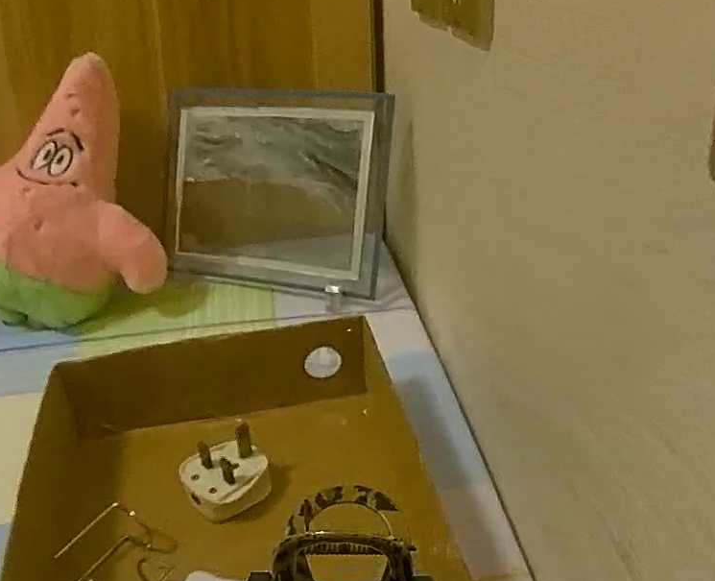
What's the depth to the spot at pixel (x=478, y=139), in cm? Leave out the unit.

42.3

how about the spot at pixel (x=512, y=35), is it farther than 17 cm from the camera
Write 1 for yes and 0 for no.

1

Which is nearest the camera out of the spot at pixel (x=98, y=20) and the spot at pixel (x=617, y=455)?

spot at pixel (x=617, y=455)

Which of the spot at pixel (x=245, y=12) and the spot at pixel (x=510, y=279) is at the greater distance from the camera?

spot at pixel (x=245, y=12)

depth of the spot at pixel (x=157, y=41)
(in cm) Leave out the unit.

62.7

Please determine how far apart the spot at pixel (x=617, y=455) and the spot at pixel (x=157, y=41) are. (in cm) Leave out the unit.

54.7

